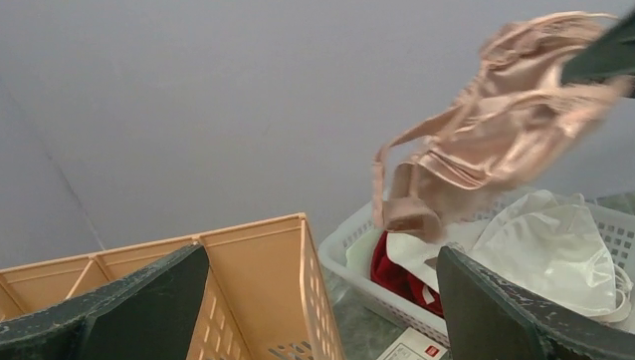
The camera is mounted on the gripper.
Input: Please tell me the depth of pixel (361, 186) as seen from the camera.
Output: Approximately 0.675 m.
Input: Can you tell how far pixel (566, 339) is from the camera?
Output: Approximately 0.067 m.
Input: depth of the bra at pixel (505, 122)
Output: Approximately 0.277 m.
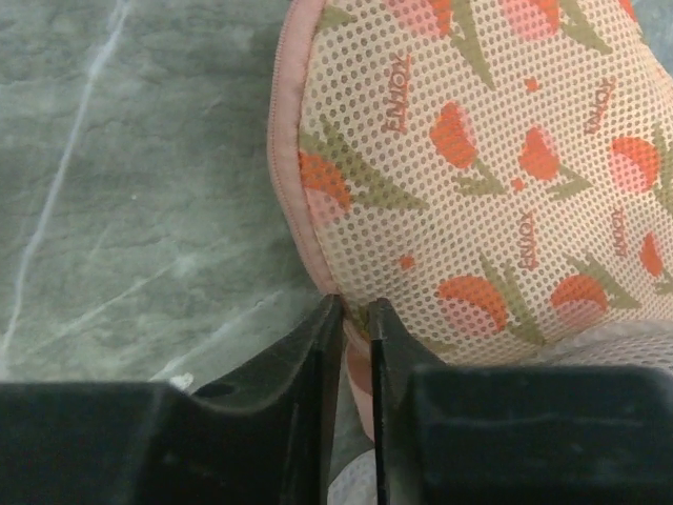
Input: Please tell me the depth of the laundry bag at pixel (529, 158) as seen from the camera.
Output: Approximately 0.163 m.
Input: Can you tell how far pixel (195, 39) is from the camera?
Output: Approximately 0.153 m.
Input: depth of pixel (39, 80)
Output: Approximately 0.136 m.
